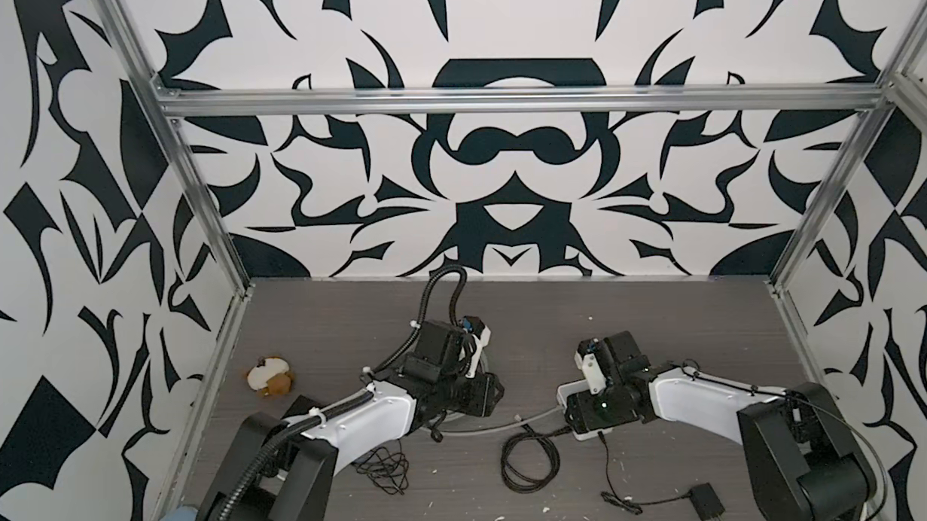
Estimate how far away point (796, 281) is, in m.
1.26
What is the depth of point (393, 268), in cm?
127.0
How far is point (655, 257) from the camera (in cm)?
125.2
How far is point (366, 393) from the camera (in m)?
0.63
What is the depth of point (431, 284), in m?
0.75
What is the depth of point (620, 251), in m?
1.24
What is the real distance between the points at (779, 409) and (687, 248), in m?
0.73
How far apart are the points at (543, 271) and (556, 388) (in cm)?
34.5
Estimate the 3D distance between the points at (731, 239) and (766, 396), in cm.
72.3
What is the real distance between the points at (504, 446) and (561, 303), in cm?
41.2
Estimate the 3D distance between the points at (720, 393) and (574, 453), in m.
0.39
